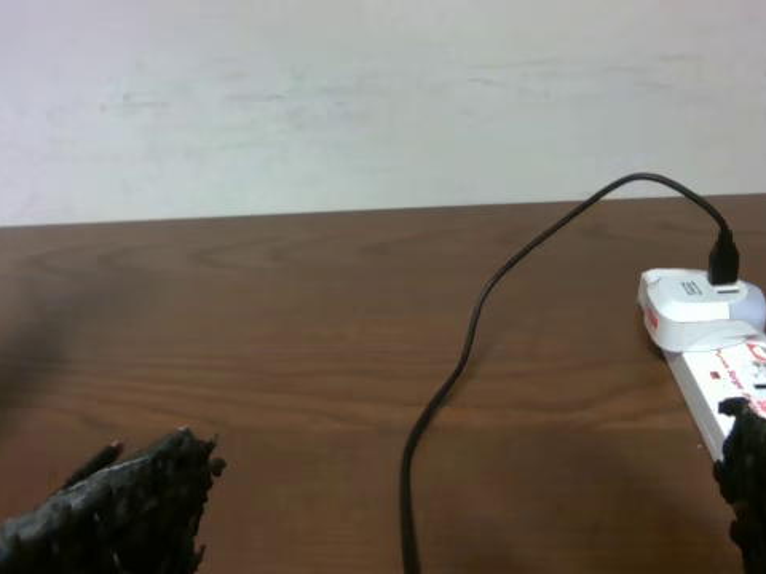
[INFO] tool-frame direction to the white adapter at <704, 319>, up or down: down
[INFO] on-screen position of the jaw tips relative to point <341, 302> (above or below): below
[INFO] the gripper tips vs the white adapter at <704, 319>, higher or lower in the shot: lower
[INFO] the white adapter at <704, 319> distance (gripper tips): 27.5 cm
